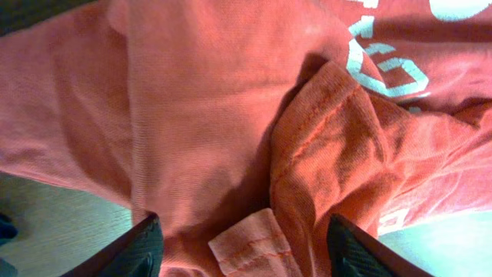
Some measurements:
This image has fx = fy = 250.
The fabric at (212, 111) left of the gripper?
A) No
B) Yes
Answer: B
